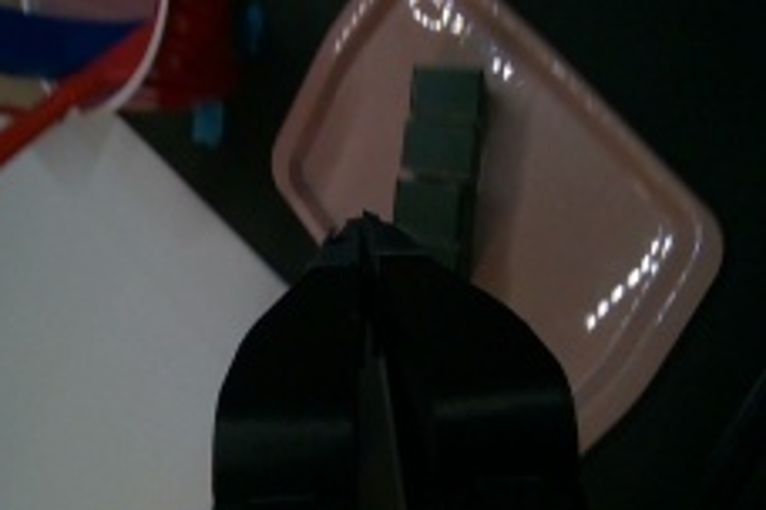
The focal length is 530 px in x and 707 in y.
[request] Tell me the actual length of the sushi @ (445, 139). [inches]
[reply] It's about 1.4 in long.
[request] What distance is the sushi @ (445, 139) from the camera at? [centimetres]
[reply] Maybe 25.6 cm.
